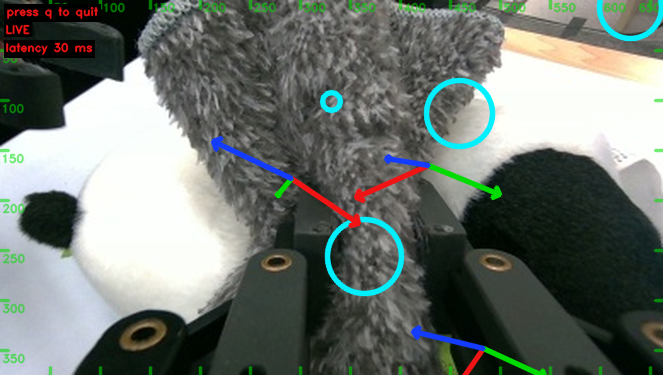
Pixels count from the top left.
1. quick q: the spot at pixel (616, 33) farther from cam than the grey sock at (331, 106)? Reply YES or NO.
YES
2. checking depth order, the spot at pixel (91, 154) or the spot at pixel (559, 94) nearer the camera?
spot at pixel (559, 94)
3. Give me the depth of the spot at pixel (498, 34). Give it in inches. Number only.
3.6
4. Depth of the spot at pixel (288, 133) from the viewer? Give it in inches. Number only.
3.6
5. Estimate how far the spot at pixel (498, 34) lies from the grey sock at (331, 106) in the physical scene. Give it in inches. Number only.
1.8
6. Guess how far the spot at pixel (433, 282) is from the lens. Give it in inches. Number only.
3.0
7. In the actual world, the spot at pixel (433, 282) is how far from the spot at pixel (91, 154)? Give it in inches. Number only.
15.3
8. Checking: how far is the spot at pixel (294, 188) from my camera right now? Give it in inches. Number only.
3.8
